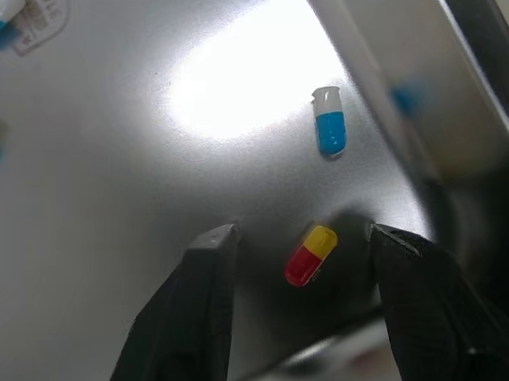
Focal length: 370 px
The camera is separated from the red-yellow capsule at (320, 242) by 100mm.
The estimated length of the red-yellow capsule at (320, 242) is 18mm.
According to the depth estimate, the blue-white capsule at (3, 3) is 107mm from the camera.
